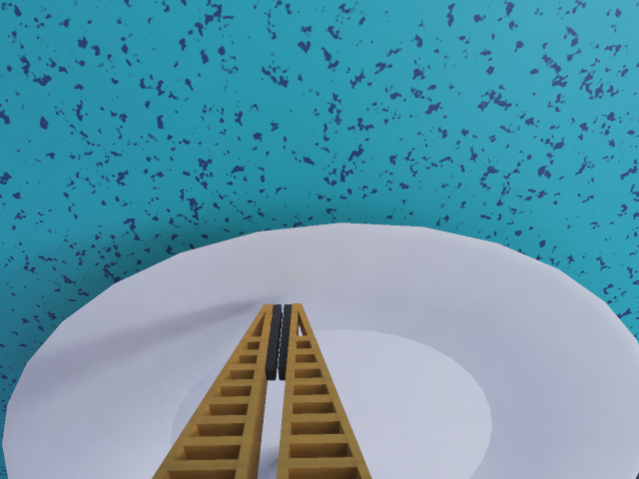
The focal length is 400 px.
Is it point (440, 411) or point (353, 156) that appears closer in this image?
point (353, 156)

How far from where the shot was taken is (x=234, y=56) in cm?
9.8

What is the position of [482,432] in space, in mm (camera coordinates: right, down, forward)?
(68, 80, 165)

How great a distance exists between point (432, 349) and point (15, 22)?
15.1 centimetres

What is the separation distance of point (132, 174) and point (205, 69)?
36 mm

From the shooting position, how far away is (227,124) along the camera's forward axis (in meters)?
0.106

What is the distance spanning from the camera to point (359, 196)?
0.384 ft

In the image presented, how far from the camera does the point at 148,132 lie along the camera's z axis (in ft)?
0.347

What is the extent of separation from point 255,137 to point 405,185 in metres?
0.045

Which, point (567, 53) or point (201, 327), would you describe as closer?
point (567, 53)

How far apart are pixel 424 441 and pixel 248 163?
13.5 centimetres

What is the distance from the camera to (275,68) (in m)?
0.100

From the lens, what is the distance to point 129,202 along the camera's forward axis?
0.377 ft

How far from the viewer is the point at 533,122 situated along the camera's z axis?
109 mm

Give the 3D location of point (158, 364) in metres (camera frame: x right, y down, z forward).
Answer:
(-0.053, 0.041, 0.132)

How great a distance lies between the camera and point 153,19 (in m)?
0.094

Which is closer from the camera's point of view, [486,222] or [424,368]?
[486,222]
